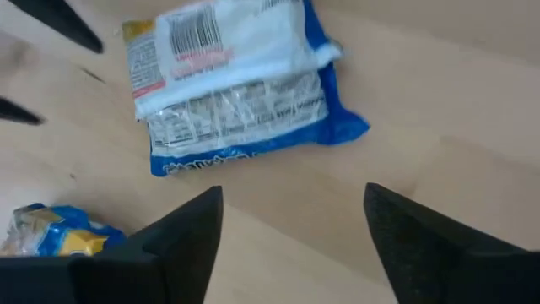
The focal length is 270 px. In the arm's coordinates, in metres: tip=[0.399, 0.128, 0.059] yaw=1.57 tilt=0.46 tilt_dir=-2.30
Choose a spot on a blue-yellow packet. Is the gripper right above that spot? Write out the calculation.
Blue-yellow packet: pixel (53, 231)
Spot straight below the gripper: (325, 173)
Offset right in the picture ≈ -0.191 m
Offset up in the picture ≈ -0.046 m
Picture right, in the arm's axes = (cos(yaw), sin(yaw)) = (cos(1.57), sin(1.57)) = (0.001, 1.000)
Picture up, in the arm's axes = (-sin(yaw), cos(yaw)) = (-1.000, 0.001)
Move = offset right * picture right + offset up * picture up = -0.191 * (0.001, 1.000) + (-0.046) * (-1.000, 0.001) = (0.046, -0.191) m
Target = tip + move = (0.399, 0.128) + (0.046, -0.191) = (0.445, -0.063) m
Length of the move = sqrt(0.046^2 + (-0.191)^2) = 0.196 m
Lined up (within 0.02 m)? 0.196 >= 0.02, so no
